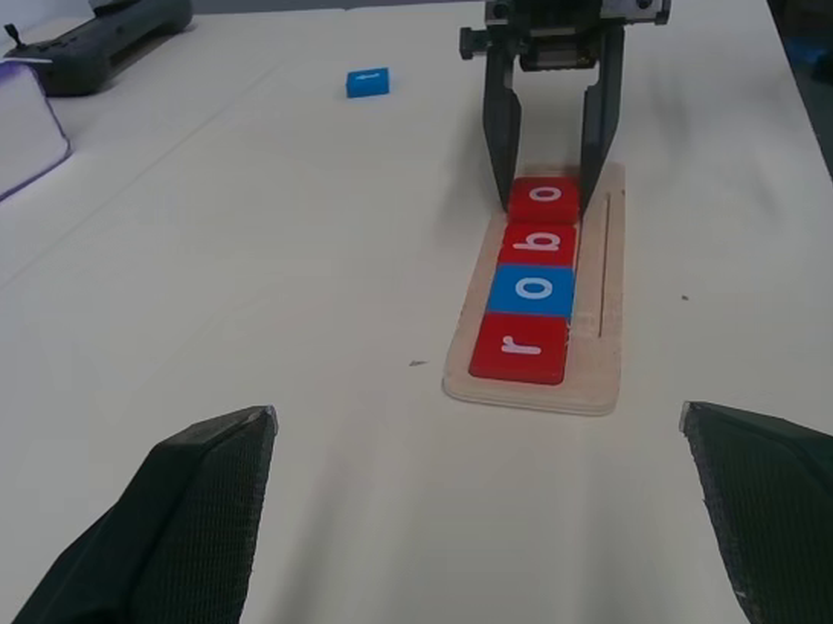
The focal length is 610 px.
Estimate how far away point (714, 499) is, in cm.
9.3
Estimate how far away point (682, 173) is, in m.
0.35
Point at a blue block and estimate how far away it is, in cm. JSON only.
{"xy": [368, 81], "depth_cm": 47.4}
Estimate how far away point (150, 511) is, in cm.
6.7
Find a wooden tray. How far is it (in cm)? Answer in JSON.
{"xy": [609, 290], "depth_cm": 27.8}
